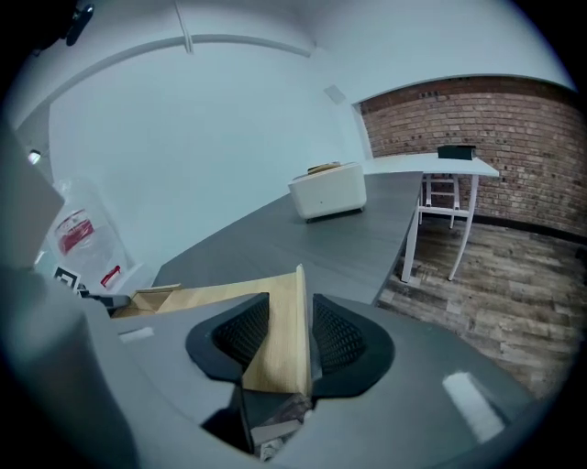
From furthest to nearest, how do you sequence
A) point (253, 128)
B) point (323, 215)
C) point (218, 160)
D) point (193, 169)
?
point (253, 128) > point (218, 160) > point (193, 169) > point (323, 215)

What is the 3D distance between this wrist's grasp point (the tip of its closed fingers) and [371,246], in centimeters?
19.7

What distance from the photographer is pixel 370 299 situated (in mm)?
150

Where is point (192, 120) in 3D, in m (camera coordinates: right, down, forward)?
(-0.553, -0.608, 0.534)

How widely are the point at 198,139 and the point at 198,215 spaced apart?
422mm

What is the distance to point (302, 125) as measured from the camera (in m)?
0.964

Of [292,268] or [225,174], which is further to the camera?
[225,174]

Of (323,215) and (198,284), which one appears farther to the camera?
(323,215)

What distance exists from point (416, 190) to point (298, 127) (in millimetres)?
982

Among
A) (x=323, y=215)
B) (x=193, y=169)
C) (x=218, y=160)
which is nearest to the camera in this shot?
(x=323, y=215)

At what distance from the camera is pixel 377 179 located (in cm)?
57.1

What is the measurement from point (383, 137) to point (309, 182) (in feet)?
5.089

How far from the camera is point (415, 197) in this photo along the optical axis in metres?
0.319

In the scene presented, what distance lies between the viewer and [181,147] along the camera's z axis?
541 mm

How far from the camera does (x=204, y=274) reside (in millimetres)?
352

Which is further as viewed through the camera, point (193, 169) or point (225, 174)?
point (225, 174)

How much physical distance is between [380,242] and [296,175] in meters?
0.904

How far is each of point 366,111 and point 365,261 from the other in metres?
1.804

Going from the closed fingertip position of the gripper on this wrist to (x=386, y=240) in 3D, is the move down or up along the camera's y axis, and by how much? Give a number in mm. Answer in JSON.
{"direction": "up", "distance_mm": 35}

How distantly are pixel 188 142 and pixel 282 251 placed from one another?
0.779 m

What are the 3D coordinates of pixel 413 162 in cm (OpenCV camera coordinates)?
(77.5, -44.3, 67.1)

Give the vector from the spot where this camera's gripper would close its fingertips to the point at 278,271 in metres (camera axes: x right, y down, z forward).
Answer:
(-0.022, 0.027, 0.160)

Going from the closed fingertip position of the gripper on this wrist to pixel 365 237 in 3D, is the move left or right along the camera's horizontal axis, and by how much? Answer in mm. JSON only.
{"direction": "right", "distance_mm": 153}

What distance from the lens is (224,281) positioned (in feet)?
0.958

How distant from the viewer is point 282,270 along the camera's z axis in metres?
0.263

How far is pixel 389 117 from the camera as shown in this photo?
1014 mm

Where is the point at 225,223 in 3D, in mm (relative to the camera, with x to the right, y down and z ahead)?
(-394, -47, 758)
